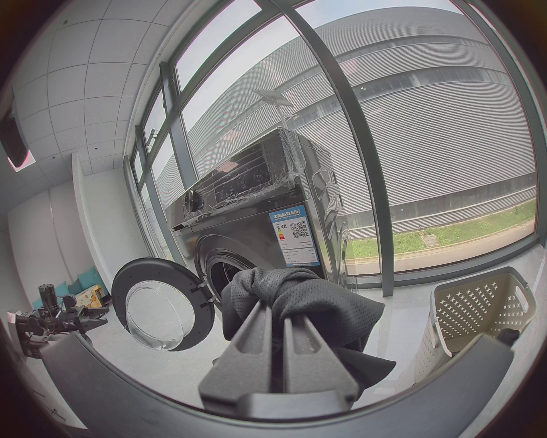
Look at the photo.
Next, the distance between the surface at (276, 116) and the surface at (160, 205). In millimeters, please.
I'd say 2446 mm.
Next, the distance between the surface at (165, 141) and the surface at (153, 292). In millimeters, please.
I'd say 2063 mm.
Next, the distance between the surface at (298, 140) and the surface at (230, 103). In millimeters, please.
I'd say 1130 mm.
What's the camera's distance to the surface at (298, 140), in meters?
Roughly 0.238 m.
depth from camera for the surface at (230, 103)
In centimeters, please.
The depth is 96.8 cm.
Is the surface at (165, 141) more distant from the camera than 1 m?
Yes.
